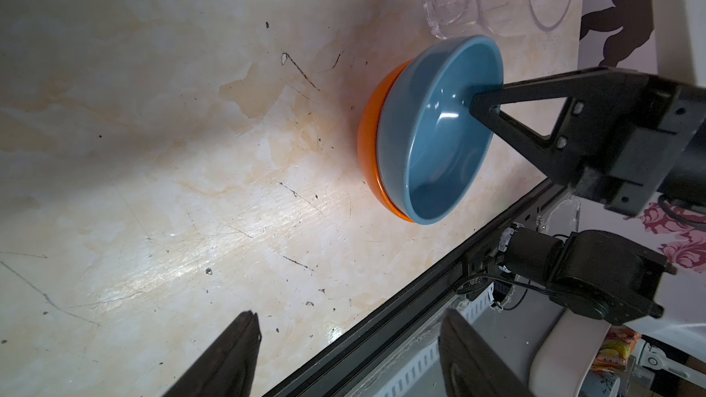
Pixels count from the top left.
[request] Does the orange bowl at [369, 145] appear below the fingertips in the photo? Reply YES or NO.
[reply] NO
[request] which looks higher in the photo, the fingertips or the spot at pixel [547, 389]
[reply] the fingertips
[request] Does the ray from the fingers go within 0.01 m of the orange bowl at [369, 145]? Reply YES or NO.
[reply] NO
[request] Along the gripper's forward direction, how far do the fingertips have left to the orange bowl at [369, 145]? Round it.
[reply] 10 cm
